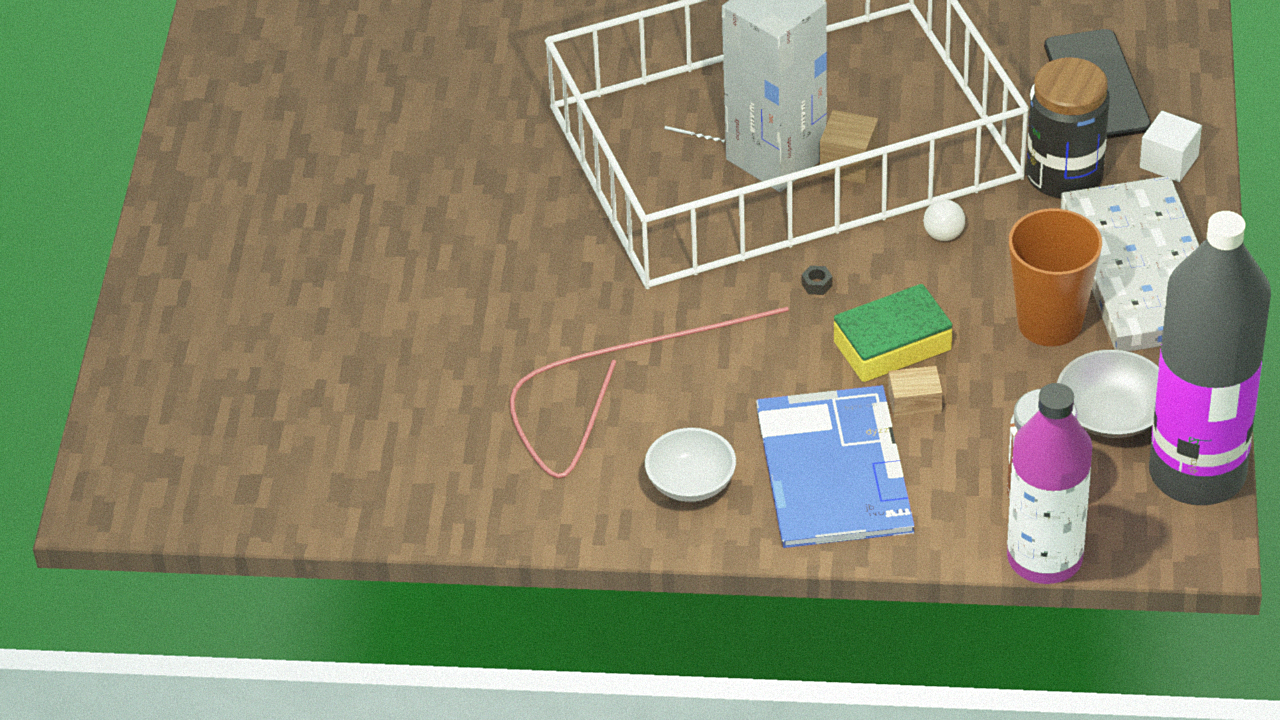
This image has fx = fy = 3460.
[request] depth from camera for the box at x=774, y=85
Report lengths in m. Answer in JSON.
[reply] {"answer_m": 3.30}
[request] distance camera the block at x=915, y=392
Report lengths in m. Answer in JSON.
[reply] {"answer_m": 3.17}
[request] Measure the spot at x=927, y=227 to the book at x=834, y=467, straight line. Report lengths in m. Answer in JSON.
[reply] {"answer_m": 0.31}
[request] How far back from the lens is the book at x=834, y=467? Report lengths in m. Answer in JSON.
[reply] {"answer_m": 3.13}
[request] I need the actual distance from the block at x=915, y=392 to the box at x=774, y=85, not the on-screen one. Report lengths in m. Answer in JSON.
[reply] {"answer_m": 0.34}
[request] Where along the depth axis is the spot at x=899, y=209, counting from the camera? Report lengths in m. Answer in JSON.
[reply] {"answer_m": 3.36}
